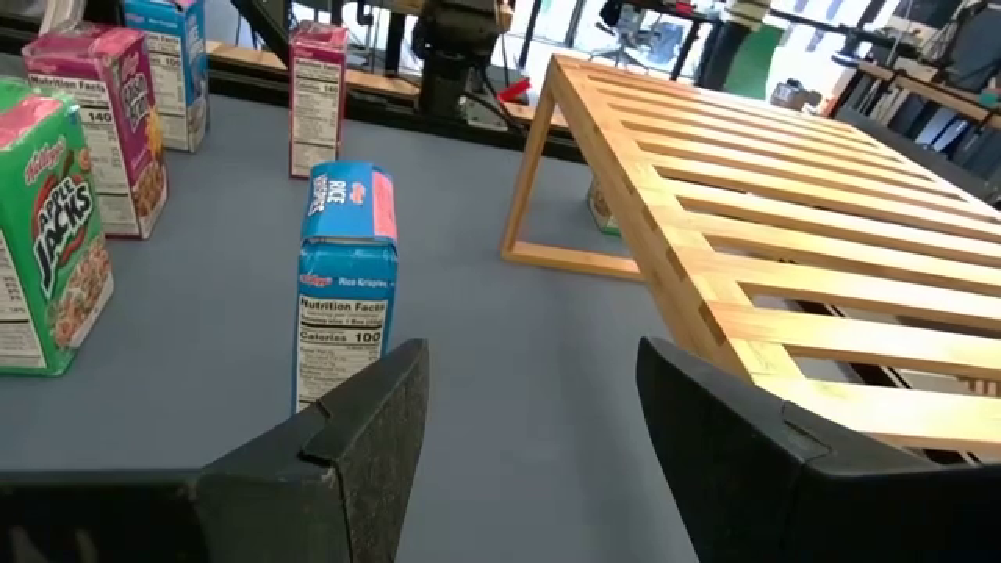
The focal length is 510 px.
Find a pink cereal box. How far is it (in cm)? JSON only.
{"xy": [85, 60], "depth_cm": 27.9}
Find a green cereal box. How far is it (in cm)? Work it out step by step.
Position in the image: (57, 283)
Edges: (56, 94), (56, 374)
Size in the image = 374 - 94 = 280 px
Actual size ≈ 13.5 cm
Depth = focal length * actual size / size in the image = 510 * 13.5 / 280 = 24.6 cm
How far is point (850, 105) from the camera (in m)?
3.426
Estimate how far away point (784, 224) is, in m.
0.205
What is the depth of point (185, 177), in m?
0.421
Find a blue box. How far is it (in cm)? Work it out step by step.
Position in the image: (349, 225)
Edges: (299, 284), (394, 288)
Size in the image = sqrt((394 - 299)^2 + (288 - 284)^2) = 95 px
Actual size ≈ 3.7 cm
Depth = focal length * actual size / size in the image = 510 * 3.7 / 95 = 19.9 cm
